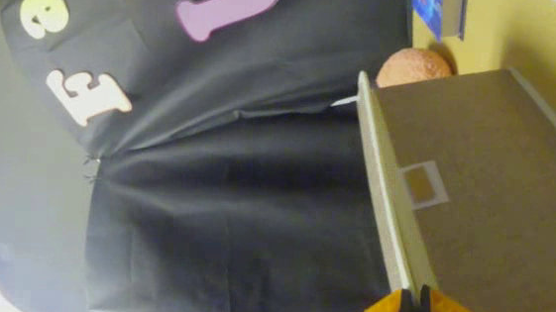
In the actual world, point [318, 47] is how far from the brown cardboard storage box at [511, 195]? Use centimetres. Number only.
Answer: 78.0
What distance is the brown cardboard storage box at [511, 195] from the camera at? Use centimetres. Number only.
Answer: 16.8
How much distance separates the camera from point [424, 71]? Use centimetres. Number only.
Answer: 46.0
